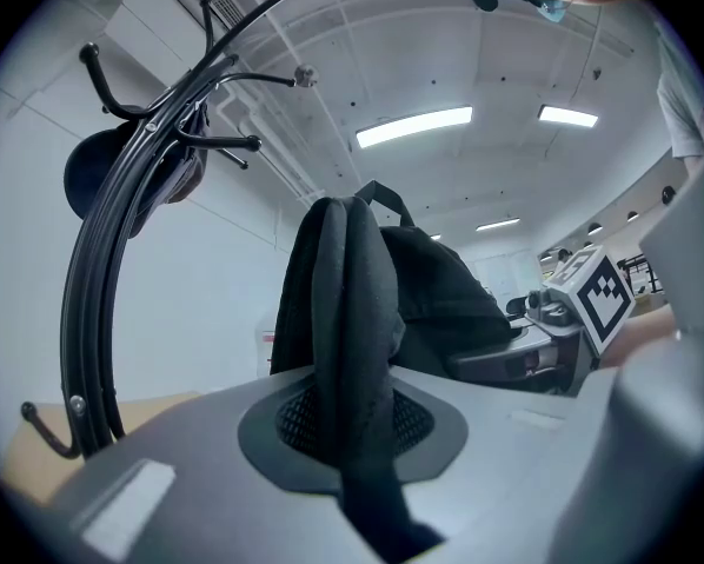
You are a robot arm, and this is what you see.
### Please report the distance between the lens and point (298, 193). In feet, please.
6.3 feet.

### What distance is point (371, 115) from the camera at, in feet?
5.5 feet.

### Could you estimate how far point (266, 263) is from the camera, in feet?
5.8 feet.

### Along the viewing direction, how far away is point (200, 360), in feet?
3.0 feet.

